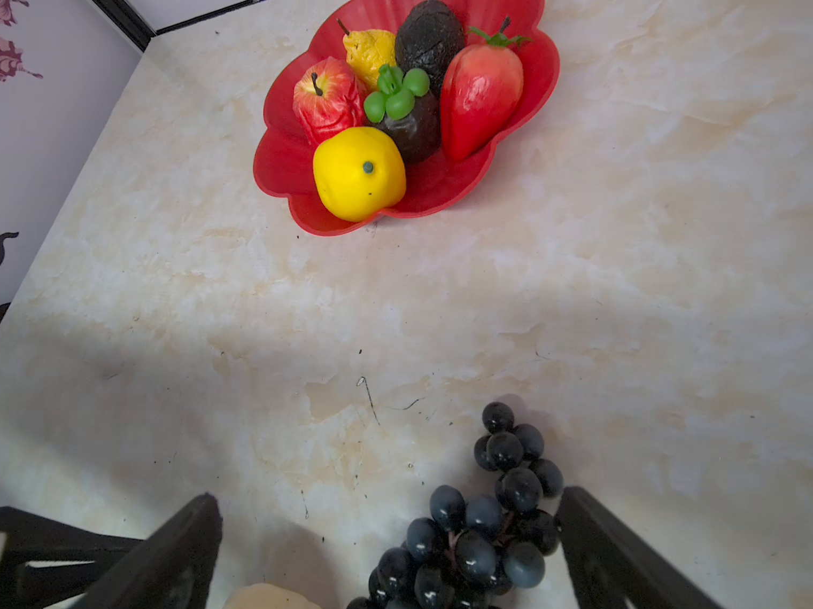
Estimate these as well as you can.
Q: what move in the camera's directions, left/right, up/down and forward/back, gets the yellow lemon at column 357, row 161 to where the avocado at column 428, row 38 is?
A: 5.2 centimeters to the right, then 10.9 centimeters up, then 4.9 centimeters forward
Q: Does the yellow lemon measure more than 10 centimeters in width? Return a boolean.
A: False
